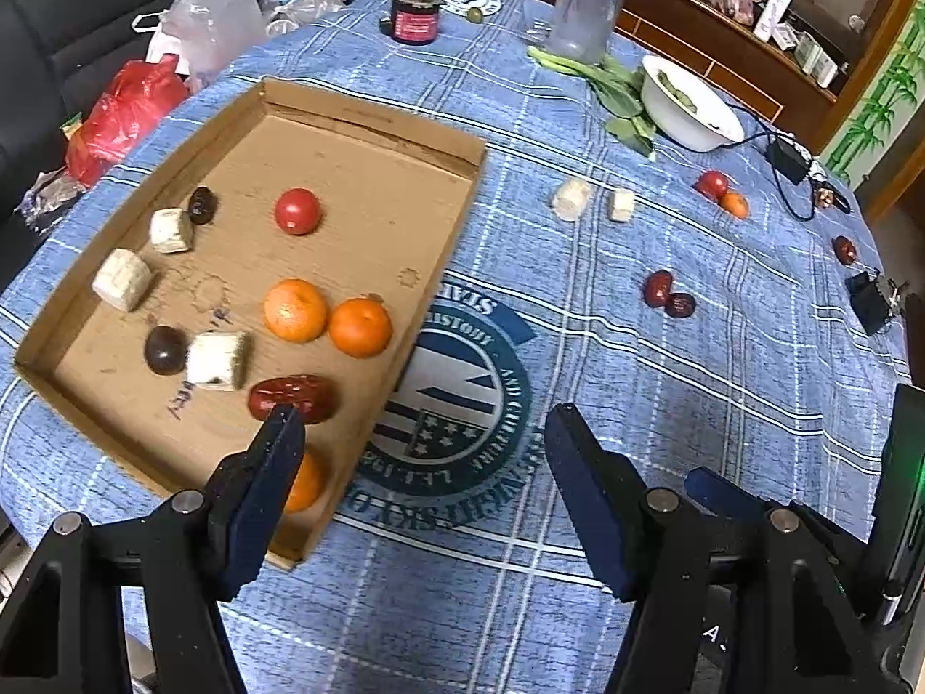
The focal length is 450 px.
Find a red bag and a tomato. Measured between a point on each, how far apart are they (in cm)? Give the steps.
Red bag: pixel (142, 93), depth: about 57.9 cm
Tomato: pixel (296, 211), depth: about 27.2 cm
Gap across the image: about 47.7 cm
Depth gap = 57.9 - 27.2 = 30.7 cm
Total distance = sqrt(gap across the image^2 + depth gap^2) = sqrt(47.7^2 + 30.7^2) = 56.7 cm
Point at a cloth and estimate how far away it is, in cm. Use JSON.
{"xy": [449, 611], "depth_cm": 18.3}
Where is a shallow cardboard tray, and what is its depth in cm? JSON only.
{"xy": [392, 178], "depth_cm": 33.5}
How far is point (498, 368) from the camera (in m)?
0.265
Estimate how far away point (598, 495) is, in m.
0.079
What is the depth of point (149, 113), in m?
0.589
